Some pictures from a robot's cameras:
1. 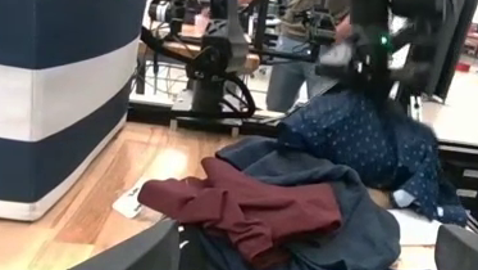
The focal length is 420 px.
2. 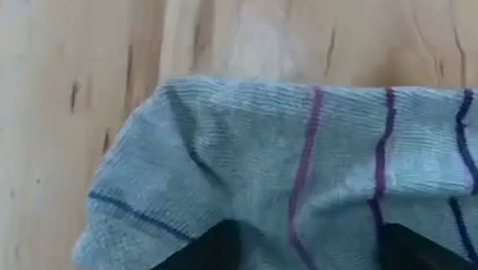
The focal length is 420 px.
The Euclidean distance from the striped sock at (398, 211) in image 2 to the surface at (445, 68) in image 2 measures 1.6 inches.
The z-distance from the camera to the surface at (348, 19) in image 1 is 24.6 inches.
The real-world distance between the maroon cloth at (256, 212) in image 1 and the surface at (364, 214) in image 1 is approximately 5.4 inches.
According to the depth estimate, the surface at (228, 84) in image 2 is 4.1 inches from the camera.
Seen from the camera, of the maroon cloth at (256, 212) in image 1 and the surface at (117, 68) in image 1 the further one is the surface at (117, 68) in image 1.
